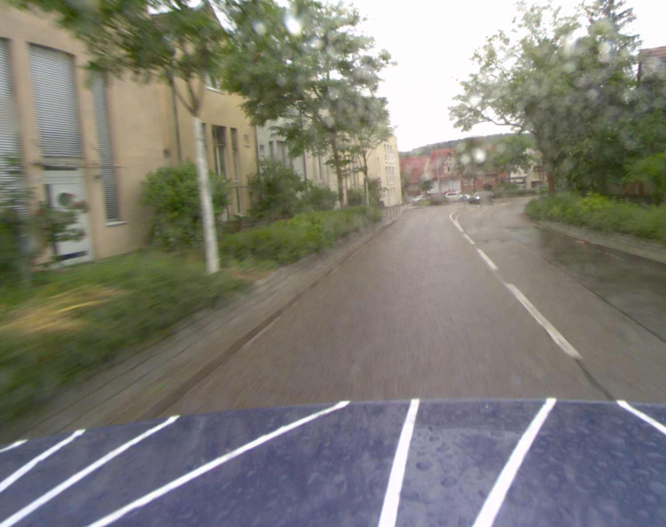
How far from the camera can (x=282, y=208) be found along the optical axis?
19.9m

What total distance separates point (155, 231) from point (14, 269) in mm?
4292

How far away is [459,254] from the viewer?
10823 millimetres

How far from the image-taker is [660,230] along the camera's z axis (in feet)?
24.8

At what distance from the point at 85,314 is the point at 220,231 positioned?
951cm

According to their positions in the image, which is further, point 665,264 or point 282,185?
point 282,185

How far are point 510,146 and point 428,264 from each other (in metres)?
53.8

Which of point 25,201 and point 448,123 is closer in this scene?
point 25,201

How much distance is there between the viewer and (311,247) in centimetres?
874

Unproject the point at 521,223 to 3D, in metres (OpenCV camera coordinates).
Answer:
(10.19, -2.03, 20.05)

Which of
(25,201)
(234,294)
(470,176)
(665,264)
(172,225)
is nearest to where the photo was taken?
(234,294)

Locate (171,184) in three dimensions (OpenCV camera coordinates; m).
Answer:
(-4.11, -2.15, 11.58)

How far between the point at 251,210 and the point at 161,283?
52.7 feet

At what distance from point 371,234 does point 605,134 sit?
41.4ft

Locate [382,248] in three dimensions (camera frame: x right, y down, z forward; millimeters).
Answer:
(1678, -477, 12861)

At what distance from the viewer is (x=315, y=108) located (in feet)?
54.3

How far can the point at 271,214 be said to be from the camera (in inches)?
770

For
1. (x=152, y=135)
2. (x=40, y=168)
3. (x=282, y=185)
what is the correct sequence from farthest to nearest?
(x=282, y=185)
(x=152, y=135)
(x=40, y=168)

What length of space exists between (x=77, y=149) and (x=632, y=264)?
13.2 m

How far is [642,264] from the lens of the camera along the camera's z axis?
7.52 metres

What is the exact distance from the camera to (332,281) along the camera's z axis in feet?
27.4

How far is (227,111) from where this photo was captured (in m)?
18.4

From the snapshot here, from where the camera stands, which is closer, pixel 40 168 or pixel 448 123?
pixel 40 168
